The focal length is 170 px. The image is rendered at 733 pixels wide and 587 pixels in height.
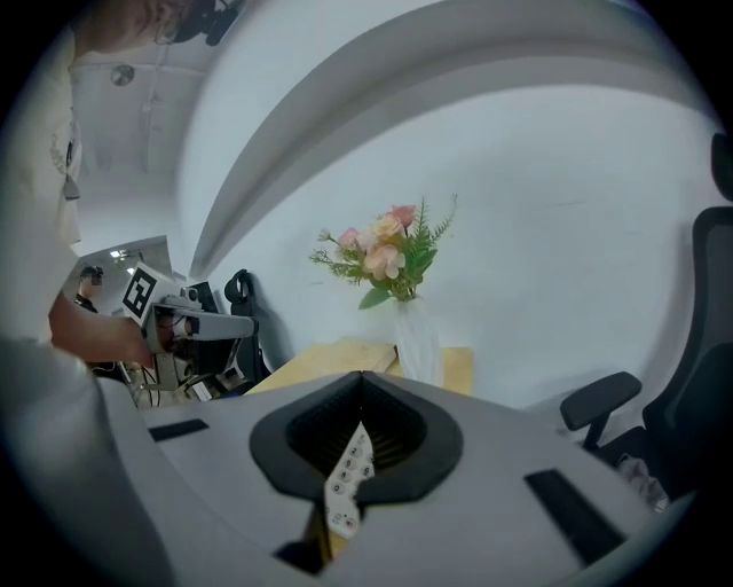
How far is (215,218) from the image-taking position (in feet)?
2.44

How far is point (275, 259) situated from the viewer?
2.319 ft

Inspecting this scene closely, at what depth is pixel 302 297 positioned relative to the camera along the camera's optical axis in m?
0.68

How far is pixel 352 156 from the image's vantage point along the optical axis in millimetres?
400

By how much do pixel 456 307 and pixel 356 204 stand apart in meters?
0.37

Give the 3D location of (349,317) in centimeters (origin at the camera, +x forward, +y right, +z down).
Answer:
(57.2, -5.5, 9.0)

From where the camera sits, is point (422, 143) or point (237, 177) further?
point (237, 177)

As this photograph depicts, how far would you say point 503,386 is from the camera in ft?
1.19

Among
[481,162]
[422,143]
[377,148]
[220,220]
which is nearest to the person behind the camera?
[481,162]

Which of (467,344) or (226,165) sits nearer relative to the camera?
(467,344)

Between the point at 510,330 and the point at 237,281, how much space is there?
3.645ft

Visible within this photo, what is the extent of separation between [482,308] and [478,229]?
177 mm

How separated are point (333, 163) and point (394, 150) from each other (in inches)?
7.41

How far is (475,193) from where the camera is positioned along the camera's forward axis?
0.960 ft

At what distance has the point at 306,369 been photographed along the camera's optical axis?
0.46 meters

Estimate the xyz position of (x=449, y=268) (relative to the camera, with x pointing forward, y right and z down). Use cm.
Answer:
(36.9, 18.9, -4.8)

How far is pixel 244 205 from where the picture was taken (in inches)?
28.99

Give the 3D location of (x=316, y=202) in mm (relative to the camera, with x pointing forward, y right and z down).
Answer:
(504, -157, -279)

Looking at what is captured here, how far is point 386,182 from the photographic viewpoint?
0.38m

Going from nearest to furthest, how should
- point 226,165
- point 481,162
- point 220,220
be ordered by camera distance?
point 481,162 < point 226,165 < point 220,220

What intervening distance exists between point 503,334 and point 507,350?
48 mm

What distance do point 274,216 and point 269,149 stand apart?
0.26m

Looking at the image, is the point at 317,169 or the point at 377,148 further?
the point at 317,169
